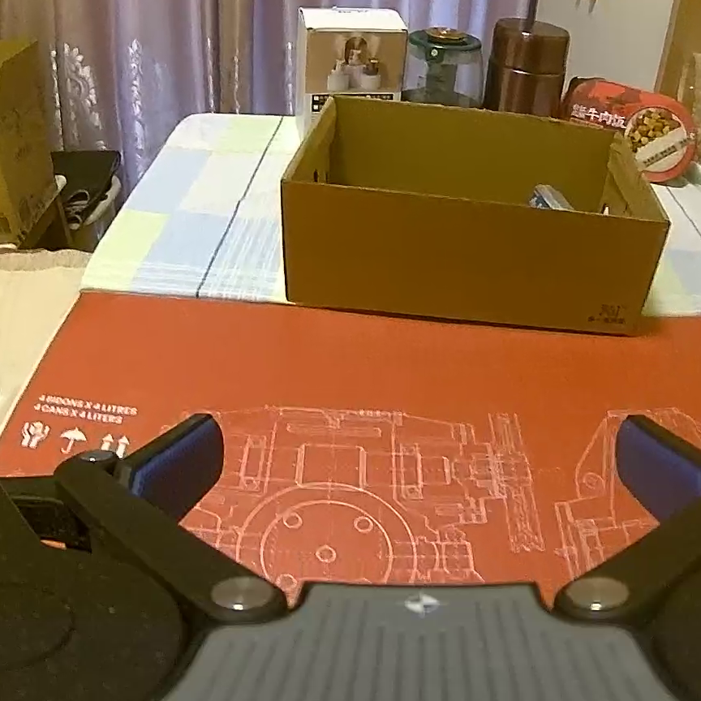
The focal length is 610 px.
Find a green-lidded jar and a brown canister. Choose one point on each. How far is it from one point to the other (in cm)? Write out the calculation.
Green-lidded jar: pixel (445, 65), depth ≈ 77.2 cm
Brown canister: pixel (528, 65), depth ≈ 78.6 cm
Difference across the image ≈ 11.5 cm
Depth difference = 78.6 − 77.2 = 1.4 cm
Straight-line distance = √(difference across the image² + depth difference²) = √(11.5² + 1.4²) = 11.6 cm
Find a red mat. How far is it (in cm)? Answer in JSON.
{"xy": [436, 372], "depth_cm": 50.8}
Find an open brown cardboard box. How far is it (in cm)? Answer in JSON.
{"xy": [469, 260], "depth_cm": 51.9}
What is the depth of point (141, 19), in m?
1.514
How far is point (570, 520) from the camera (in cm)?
39.1
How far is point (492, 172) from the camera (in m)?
0.696
